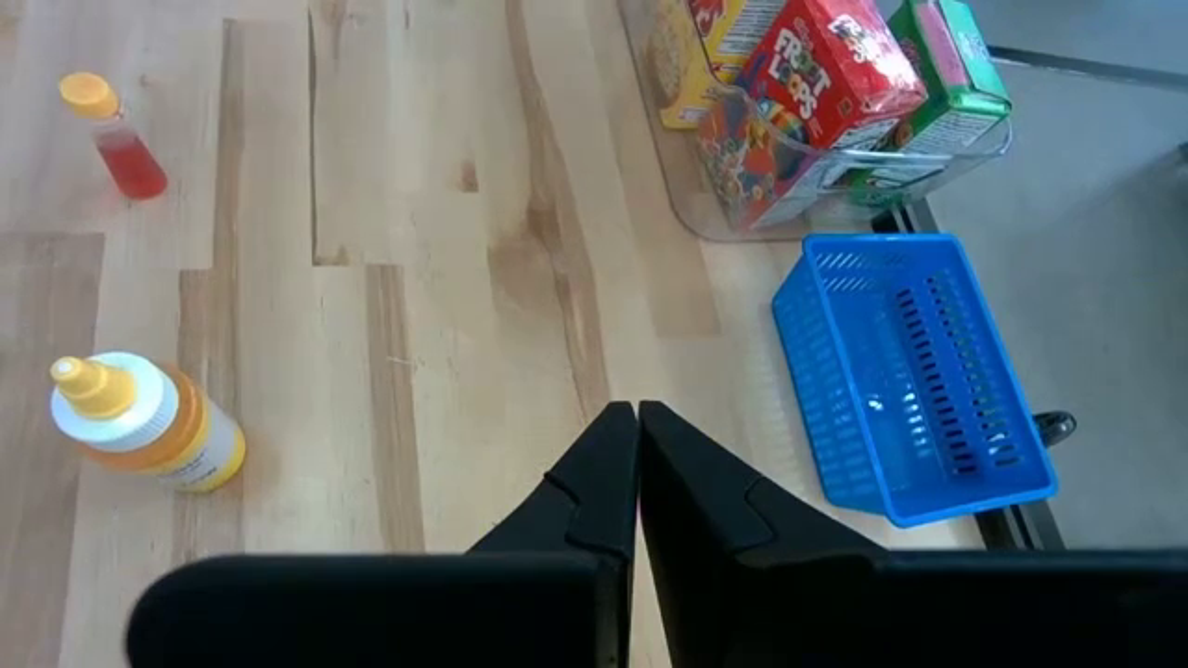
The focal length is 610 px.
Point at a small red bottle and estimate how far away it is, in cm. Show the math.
Pixel: (134, 167)
Opposite edges: (75, 72), (151, 196)
Span in pixels = √((151 - 75)² + (196 - 72)²) = 145 px
True span ≈ 6.3 cm
Depth = focal length · true span / span in pixels = 610 · 6.3 / 145 = 26.5 cm
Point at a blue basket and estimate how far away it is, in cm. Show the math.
Pixel: (930, 455)
Opposite edges: (800, 403), (1000, 346)
Span in pixels = √((1000 - 800)² + (403 - 346)²) = 208 px
True span ≈ 11.7 cm
Depth = focal length · true span / span in pixels = 610 · 11.7 / 208 = 34.3 cm
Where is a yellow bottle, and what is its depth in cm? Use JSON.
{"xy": [151, 427], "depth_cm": 18.0}
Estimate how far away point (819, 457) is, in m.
0.337
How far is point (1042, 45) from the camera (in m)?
2.265
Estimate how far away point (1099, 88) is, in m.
2.273
